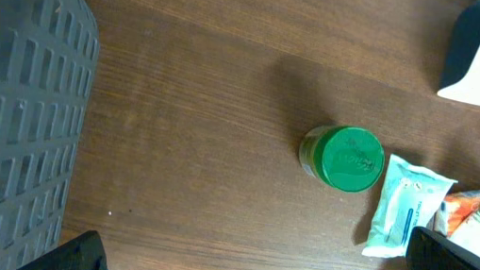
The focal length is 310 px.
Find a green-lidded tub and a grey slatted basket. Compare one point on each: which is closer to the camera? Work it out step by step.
Green-lidded tub: at (342, 156), depth ~ 29.6 cm
Grey slatted basket: at (25, 22), depth ~ 17.5 cm
Compare the depths: 17.5 < 29.6
Answer: grey slatted basket
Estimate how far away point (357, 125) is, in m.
0.392
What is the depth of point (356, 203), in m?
0.395
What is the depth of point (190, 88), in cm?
35.8
